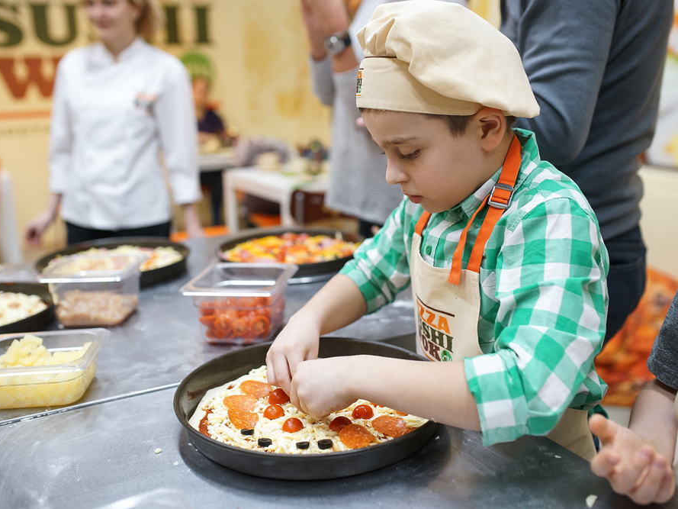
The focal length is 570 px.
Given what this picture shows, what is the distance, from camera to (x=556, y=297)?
0.80 meters

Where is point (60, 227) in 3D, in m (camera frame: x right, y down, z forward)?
(-3.22, -0.31, 6.54)

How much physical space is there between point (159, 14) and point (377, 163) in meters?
1.37

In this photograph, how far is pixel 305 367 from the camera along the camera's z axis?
0.92 meters

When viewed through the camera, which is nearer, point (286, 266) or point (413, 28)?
point (413, 28)

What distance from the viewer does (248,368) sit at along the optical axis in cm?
121

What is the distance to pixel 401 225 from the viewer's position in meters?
1.28

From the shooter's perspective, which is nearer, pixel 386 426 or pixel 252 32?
pixel 386 426

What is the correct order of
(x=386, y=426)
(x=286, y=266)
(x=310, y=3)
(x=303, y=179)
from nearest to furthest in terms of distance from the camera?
(x=386, y=426)
(x=286, y=266)
(x=310, y=3)
(x=303, y=179)

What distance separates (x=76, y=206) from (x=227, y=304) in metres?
1.69

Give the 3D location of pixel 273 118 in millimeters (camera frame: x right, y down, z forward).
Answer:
(-888, -1836, 7665)

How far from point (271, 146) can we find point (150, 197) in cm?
285

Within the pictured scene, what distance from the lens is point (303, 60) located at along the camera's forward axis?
25.1 feet

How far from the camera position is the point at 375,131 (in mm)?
928

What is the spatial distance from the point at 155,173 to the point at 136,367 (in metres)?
1.60

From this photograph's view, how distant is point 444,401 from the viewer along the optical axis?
803 mm

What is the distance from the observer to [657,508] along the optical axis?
76 cm

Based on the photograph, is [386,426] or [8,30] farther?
[8,30]

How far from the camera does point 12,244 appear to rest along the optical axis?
4740 mm

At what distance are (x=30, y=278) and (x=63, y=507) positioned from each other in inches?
51.7

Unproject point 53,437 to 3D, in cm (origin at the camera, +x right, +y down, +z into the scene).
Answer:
(-50, 32, 100)

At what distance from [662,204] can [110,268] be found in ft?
8.30

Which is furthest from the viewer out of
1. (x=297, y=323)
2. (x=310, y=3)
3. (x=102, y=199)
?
(x=102, y=199)
